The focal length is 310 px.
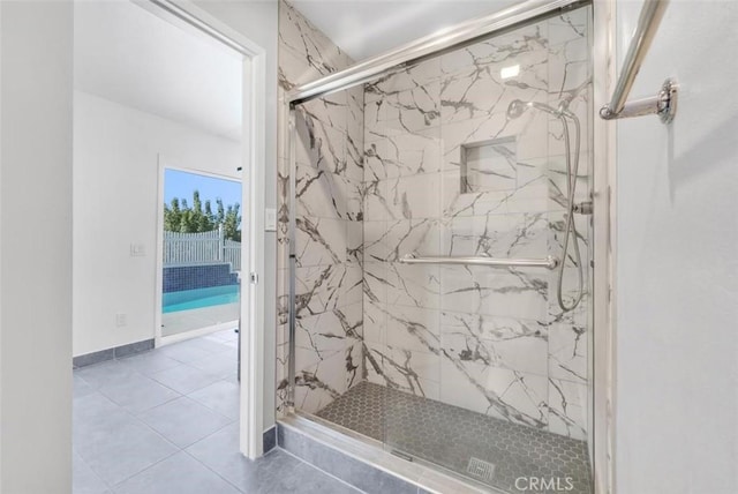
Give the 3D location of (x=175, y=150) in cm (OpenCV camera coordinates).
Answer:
(-216, -108, 348)

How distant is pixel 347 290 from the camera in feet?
7.30

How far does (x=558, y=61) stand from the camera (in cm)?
165

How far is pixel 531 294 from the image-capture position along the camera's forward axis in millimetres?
1749

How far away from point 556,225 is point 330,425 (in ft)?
5.22

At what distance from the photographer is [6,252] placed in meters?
0.82

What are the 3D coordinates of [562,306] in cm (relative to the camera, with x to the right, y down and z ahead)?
(100, 31, 161)

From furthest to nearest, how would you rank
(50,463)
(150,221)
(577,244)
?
(150,221)
(577,244)
(50,463)

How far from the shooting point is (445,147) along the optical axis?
6.57ft

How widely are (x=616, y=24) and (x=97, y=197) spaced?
3.78m

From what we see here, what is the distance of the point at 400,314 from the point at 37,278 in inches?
71.3

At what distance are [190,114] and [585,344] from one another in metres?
3.95

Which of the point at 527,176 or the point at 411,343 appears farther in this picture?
the point at 411,343

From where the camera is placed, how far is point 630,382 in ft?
2.36

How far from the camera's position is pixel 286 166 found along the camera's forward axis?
1.76 m

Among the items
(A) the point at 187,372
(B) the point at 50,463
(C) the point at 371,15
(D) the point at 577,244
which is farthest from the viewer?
(A) the point at 187,372

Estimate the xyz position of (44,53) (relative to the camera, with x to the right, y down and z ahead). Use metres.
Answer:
(-0.92, -0.55, 0.88)

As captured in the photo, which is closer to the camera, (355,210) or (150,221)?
(355,210)

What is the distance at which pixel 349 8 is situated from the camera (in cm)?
180

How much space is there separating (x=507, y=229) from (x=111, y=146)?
140 inches

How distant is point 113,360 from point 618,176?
390cm

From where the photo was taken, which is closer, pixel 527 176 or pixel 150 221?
pixel 527 176

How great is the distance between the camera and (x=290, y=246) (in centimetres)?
178
